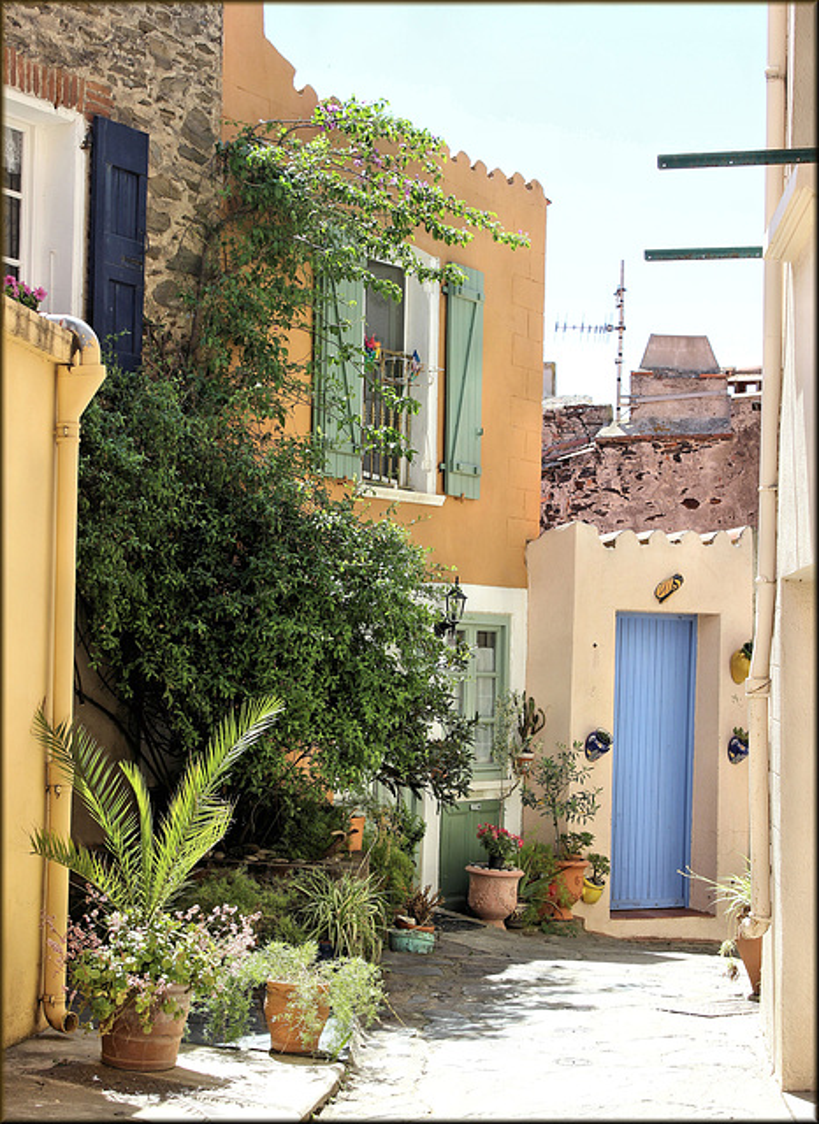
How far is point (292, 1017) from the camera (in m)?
5.422
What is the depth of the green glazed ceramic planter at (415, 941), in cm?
816.4
